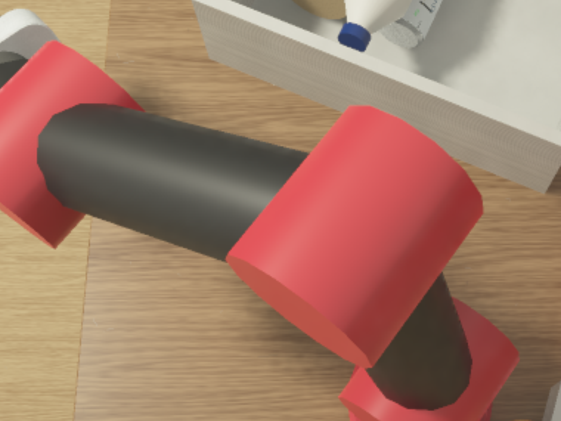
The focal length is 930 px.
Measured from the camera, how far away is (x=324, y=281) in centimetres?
46.5

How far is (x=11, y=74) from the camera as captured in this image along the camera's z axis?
0.693m

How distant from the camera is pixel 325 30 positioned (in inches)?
39.39

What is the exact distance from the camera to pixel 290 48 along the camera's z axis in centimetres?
88.8

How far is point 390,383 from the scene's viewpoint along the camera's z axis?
631 mm
